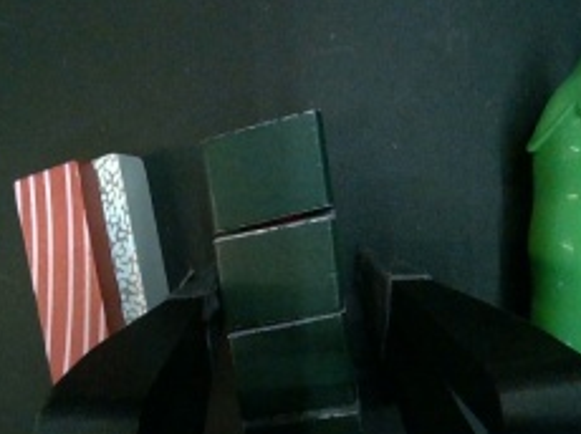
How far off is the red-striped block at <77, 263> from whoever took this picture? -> Around 13.8 cm
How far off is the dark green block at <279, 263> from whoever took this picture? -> Around 12.5 cm
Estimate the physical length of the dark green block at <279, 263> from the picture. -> Around 3.6 cm
